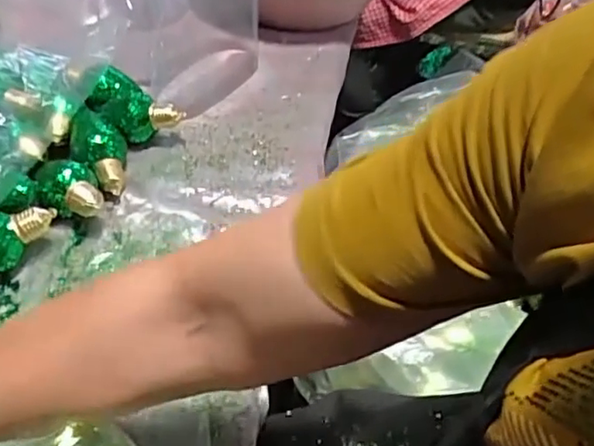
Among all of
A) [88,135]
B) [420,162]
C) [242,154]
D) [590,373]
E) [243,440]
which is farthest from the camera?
[242,154]

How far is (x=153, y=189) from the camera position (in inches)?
23.35

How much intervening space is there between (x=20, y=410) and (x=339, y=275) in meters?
0.180

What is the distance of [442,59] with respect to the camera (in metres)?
1.924

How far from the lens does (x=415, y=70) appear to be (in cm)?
193.6

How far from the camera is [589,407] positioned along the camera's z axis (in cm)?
17.5

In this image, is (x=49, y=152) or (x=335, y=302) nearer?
(x=335, y=302)

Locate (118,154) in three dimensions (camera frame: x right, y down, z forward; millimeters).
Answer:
(-176, -68, 589)

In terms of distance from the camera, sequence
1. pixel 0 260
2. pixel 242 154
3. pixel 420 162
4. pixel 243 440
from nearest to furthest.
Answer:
1. pixel 420 162
2. pixel 243 440
3. pixel 0 260
4. pixel 242 154

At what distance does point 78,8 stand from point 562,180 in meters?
0.812

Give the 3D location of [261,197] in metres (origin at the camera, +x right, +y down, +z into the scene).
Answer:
(-0.035, -0.026, 0.594)

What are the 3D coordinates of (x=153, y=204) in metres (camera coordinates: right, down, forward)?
(-0.138, -0.019, 0.580)

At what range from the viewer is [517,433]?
19.3 centimetres

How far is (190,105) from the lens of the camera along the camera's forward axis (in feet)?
2.388

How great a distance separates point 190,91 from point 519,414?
0.599 m

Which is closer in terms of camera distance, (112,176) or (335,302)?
(335,302)

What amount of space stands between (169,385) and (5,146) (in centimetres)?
33.4

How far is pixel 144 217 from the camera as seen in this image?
56.6 centimetres

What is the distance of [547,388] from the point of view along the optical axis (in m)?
0.193

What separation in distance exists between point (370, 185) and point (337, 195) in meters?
0.015

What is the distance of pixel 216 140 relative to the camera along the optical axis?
646 millimetres

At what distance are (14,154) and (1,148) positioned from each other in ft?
0.048

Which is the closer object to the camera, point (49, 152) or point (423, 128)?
point (423, 128)
